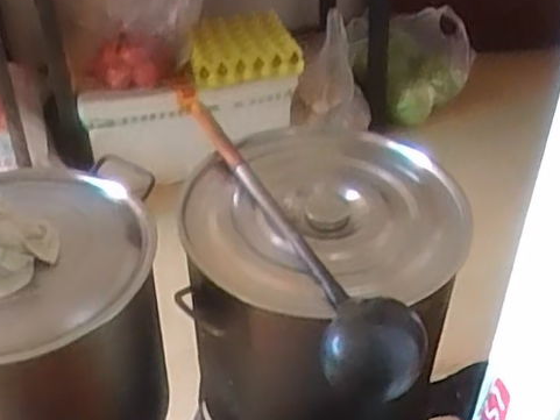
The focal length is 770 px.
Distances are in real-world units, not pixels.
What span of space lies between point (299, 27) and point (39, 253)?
1670 mm

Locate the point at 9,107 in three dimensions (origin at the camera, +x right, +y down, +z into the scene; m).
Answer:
(-0.705, -0.267, 2.062)

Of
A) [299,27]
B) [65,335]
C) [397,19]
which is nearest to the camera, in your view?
[65,335]

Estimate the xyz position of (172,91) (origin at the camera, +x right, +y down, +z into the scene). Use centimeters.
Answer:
(-27.9, -31.0, 203.9)

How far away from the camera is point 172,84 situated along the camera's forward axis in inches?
80.36

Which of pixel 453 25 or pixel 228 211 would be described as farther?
pixel 453 25

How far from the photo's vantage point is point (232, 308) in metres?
0.989

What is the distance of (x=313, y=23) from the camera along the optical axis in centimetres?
239.9

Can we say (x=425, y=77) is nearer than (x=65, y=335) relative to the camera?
No

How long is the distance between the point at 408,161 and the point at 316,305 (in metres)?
0.295

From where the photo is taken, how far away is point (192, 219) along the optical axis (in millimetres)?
1141

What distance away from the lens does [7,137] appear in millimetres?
2000

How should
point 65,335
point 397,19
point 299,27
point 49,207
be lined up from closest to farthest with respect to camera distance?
point 65,335
point 49,207
point 397,19
point 299,27

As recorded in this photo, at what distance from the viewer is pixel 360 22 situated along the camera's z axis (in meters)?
2.154

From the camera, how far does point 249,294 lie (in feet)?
3.283

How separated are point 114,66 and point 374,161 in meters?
1.107

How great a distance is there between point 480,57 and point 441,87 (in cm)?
14.3

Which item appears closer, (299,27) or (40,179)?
(40,179)

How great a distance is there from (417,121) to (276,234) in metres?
1.266

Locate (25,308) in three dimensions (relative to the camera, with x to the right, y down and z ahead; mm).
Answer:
(-285, 111, 877)

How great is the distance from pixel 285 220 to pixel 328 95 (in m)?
1.141

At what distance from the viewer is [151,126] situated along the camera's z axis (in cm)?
210.0

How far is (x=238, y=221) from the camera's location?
1090mm
